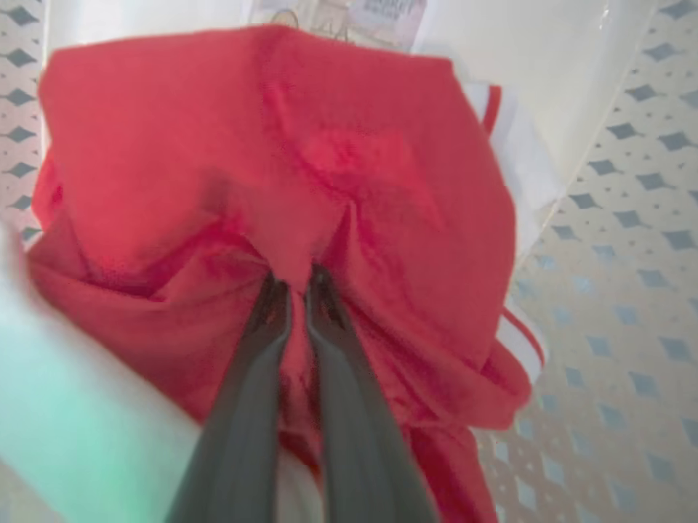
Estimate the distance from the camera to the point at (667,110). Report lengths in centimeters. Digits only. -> 10.2
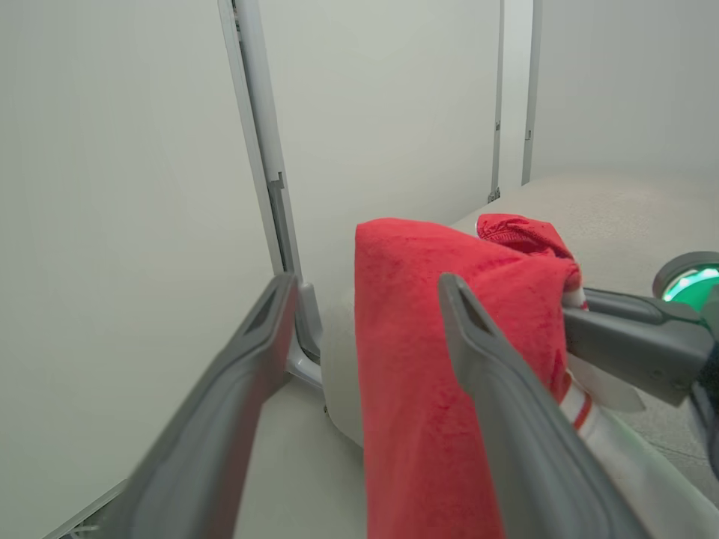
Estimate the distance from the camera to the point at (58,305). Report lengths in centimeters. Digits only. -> 52.2
